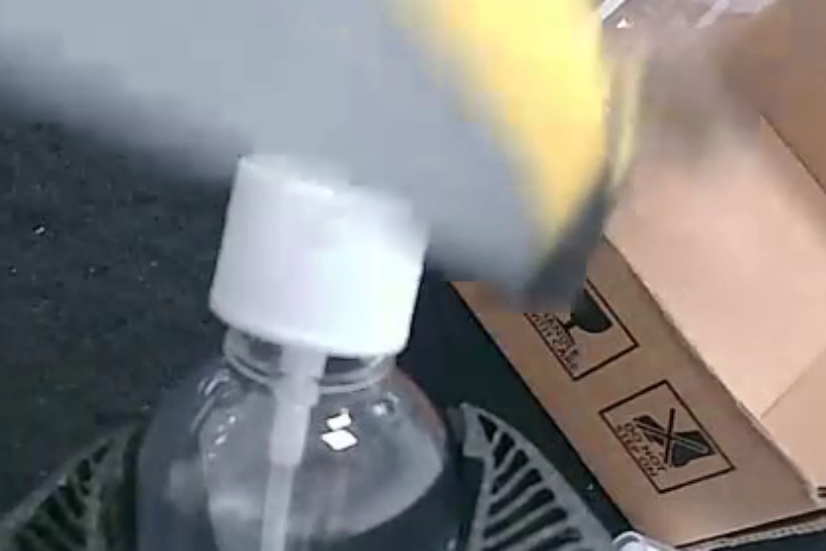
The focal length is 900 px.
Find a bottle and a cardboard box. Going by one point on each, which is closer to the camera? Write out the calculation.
Bottle: pixel (298, 528), depth ≈ 11.1 cm
Cardboard box: pixel (749, 359), depth ≈ 25.5 cm
Compare the depths: 11.1 < 25.5
Closer to the camera: bottle
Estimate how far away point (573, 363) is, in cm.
20.6
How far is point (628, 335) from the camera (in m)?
0.19
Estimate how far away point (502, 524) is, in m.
0.11
